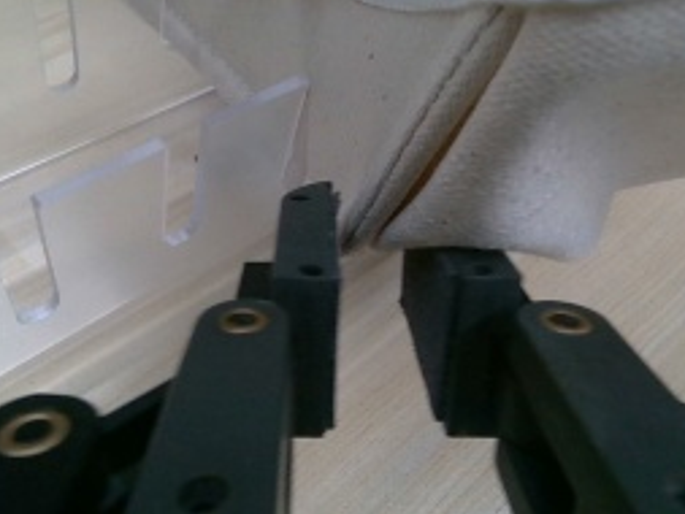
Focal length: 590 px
Ranking point (x=610, y=334) and point (x=624, y=204) by distance from the camera, which comes out farther? Reply in plain English.
=> I think point (x=624, y=204).
Need depth of point (x=247, y=377) from the camera. Report lengths in inches. Reply in plain English.
=> Roughly 2.6 inches from the viewpoint.
how far away is point (x=510, y=60) from the camera in this shot
Report lengths in inches. Reply in plain English.
=> Estimated at 3.0 inches.
